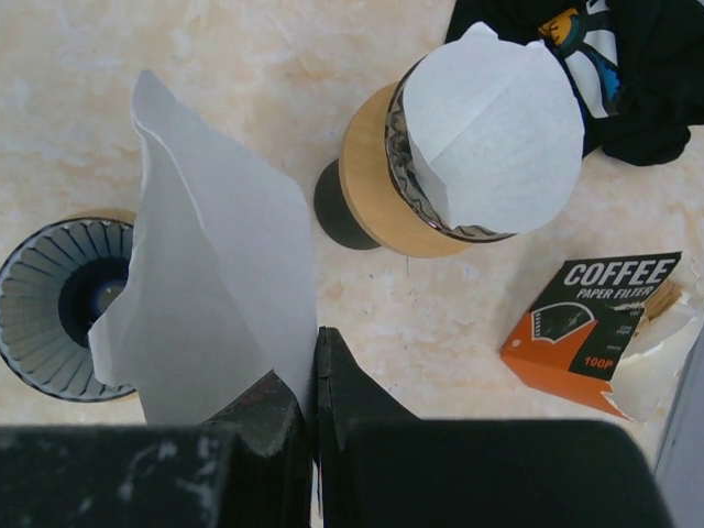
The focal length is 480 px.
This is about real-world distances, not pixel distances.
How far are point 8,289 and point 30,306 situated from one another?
0.023 m

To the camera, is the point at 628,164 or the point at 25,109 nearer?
the point at 25,109

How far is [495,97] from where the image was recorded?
0.918 feet

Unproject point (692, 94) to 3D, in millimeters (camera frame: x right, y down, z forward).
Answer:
(324, -162, 463)

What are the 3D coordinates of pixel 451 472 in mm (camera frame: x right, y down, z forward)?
(7, 14, 32)

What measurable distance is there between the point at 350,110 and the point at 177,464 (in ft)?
1.489

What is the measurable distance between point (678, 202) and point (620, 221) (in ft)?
0.304

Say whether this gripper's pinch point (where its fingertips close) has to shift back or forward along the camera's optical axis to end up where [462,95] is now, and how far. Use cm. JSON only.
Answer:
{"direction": "forward", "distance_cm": 12.4}

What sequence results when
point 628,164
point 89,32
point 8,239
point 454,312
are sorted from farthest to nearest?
point 628,164
point 454,312
point 89,32
point 8,239

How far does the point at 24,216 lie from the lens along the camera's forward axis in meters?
0.365

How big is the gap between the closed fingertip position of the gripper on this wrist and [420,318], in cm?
33.2

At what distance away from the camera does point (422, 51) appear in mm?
482

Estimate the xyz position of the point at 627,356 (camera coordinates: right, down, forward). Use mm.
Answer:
(226, 76, 397)

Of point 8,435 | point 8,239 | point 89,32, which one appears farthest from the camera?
point 89,32

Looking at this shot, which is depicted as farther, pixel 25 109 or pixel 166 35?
pixel 166 35

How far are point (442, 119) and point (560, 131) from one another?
66 millimetres

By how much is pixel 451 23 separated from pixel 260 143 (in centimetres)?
23.9

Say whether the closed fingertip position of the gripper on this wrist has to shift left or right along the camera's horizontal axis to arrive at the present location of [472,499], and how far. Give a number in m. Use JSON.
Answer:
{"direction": "right", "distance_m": 0.018}

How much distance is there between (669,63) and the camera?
0.452 meters

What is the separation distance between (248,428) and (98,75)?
16.28 inches

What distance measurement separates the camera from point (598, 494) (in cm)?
3.1

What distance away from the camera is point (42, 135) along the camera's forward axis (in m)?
0.372

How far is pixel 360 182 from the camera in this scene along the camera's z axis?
30.3cm

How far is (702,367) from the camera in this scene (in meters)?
0.636

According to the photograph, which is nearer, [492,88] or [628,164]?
[492,88]

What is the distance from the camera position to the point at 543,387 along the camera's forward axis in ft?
1.540

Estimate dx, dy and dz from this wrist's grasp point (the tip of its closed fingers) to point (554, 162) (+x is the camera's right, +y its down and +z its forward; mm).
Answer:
(125, -79, 125)
